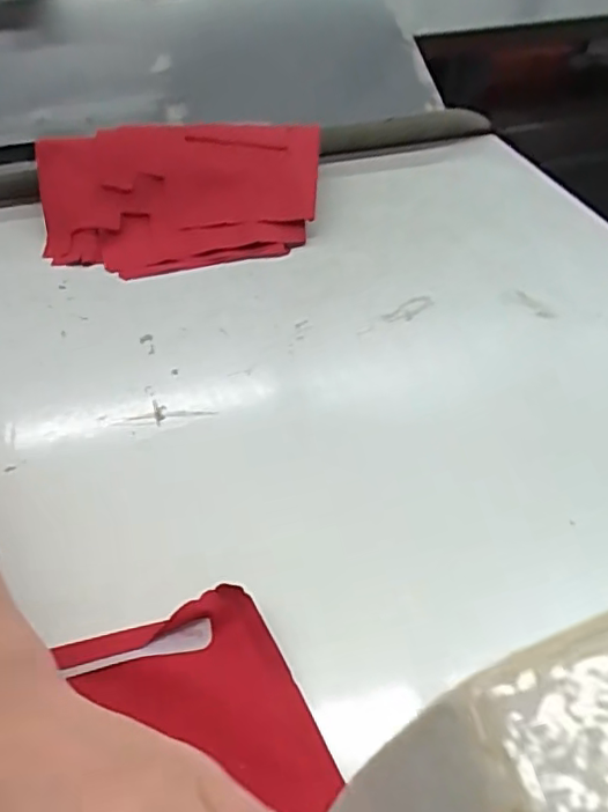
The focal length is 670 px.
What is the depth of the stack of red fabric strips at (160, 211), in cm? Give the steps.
Edges: (40, 202), (316, 202)
Physical size ≈ 20.6 cm
Size in the image = 316 - 40 = 276 px
Depth = focal length · physical size / size in the image = 670 · 20.6 / 276 = 50.0 cm
